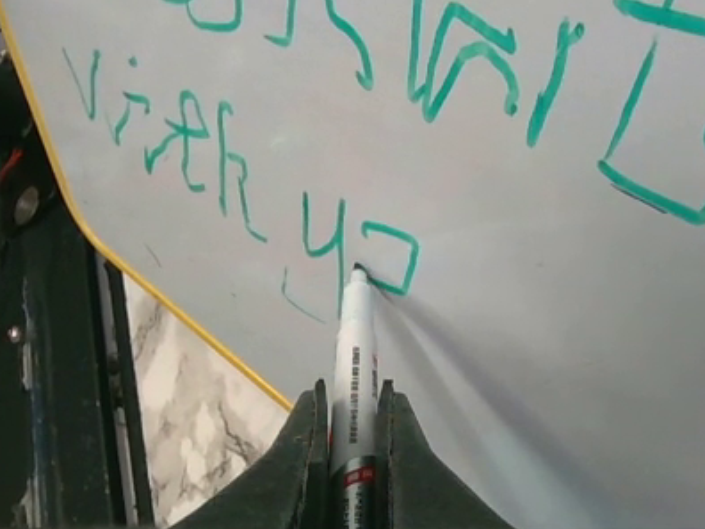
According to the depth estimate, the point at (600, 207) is 5 in from the camera.
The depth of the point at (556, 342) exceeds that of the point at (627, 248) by 1 in.
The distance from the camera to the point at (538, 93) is 5 in.
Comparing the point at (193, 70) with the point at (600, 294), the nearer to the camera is the point at (600, 294).
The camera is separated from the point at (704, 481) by 6 in.
